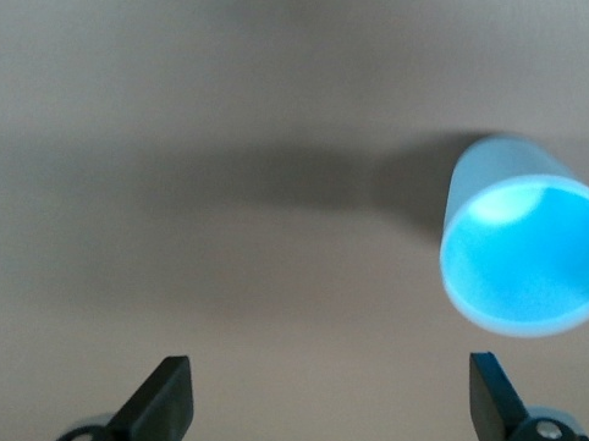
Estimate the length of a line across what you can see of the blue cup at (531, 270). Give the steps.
Real size ≈ 9.1 cm
Endpoints: (522, 336), (548, 154)
Apparent size = √((548 - 522)² + (336 - 154)²) = 184 px
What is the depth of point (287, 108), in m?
0.268
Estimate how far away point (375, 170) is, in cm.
27.8
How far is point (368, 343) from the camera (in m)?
0.335
